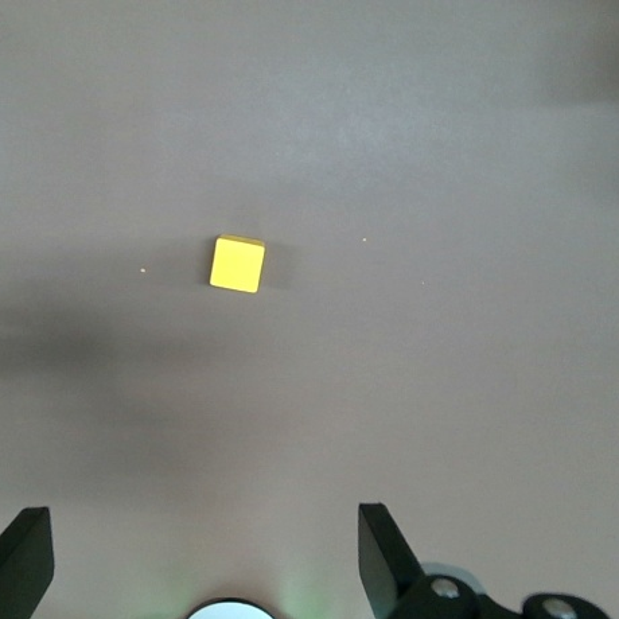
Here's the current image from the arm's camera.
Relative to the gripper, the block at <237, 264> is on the right.
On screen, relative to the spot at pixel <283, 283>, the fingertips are lower.
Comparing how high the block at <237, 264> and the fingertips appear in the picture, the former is higher.
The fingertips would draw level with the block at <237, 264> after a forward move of 0.378 m.
